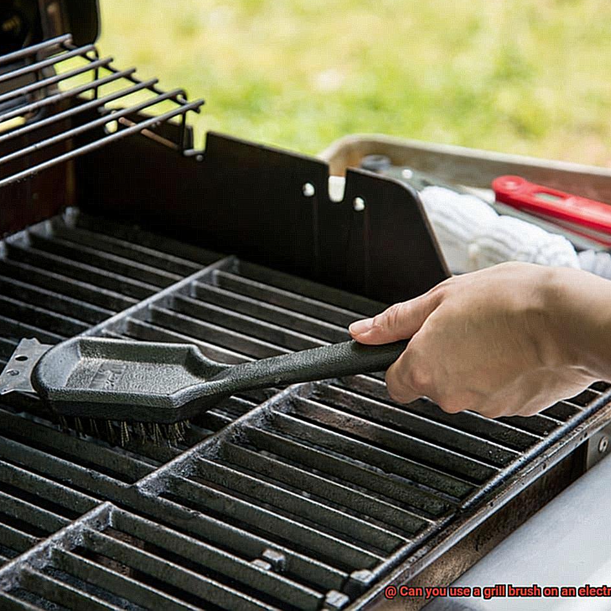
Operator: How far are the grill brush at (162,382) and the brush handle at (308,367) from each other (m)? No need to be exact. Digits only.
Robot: 0.09
